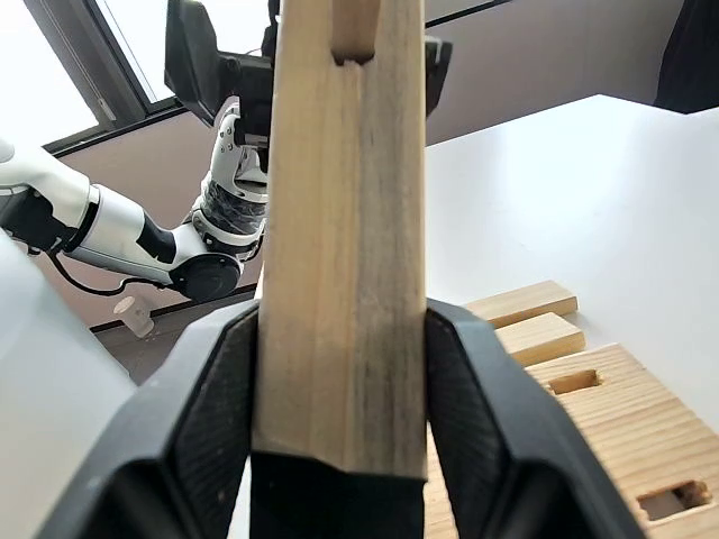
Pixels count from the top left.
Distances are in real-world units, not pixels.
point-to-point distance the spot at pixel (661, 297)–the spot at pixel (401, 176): 0.358 metres
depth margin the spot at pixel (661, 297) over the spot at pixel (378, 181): 0.229 metres
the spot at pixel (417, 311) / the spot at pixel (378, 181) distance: 0.034 metres
